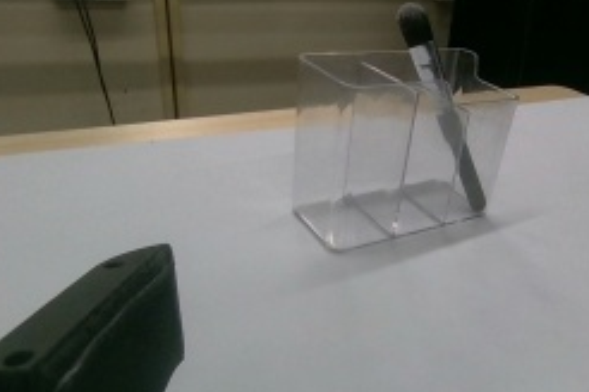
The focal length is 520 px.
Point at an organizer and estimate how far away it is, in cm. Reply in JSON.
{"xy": [398, 142], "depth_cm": 28.5}
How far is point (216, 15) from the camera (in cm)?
142.2
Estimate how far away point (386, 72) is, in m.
0.33
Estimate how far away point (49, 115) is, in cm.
129.8
